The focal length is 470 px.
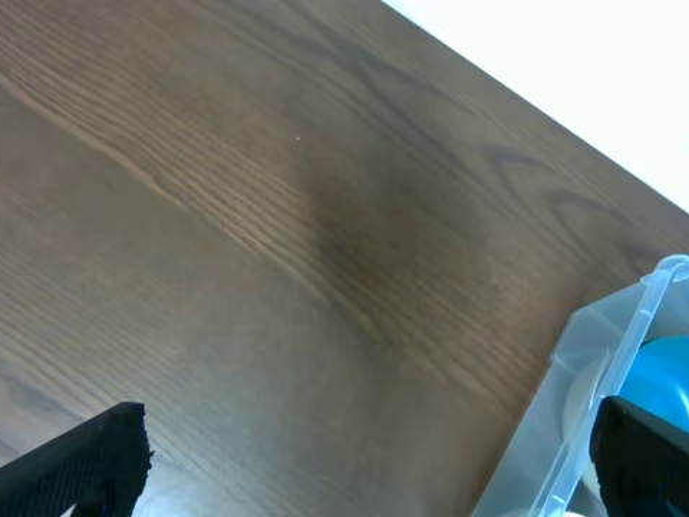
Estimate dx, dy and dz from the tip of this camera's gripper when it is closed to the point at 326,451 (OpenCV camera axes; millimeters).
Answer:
(-18, 135, 313)

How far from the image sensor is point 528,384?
1.516 feet

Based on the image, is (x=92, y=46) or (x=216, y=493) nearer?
(x=216, y=493)

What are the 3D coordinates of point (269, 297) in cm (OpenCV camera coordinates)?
(-7.0, 3.7, 43.6)

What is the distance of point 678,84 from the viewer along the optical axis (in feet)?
1.487

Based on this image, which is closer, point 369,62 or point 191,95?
point 191,95

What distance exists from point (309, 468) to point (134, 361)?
0.175 m

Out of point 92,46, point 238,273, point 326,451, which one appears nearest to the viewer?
point 326,451

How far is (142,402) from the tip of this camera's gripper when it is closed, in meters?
0.352

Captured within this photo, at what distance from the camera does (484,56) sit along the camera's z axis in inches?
21.63

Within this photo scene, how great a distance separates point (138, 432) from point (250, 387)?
1.065 feet

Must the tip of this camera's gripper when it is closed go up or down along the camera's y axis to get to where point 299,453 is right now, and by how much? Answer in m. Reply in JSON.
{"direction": "down", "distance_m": 0.134}

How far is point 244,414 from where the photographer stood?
40.4 centimetres

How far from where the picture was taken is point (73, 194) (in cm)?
42.8

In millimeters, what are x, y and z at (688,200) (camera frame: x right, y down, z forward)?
(424, -72, 555)

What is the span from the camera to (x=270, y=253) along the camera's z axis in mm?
448

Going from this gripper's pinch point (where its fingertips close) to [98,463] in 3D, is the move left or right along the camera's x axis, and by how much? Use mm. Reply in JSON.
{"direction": "left", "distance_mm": 46}

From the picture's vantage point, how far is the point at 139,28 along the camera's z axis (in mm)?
489

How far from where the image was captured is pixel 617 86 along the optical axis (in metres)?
0.490

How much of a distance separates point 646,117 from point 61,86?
60.8cm

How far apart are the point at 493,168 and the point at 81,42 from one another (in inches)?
17.77

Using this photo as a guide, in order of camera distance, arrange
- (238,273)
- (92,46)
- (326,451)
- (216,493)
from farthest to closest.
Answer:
(92,46) > (238,273) > (326,451) > (216,493)

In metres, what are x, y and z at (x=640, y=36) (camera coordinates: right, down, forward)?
(0.287, -0.215, 0.437)

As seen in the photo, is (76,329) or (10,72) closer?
(76,329)

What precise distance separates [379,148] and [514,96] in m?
0.197

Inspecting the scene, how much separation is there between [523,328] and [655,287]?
142 millimetres

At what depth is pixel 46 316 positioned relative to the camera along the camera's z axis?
15.54 inches
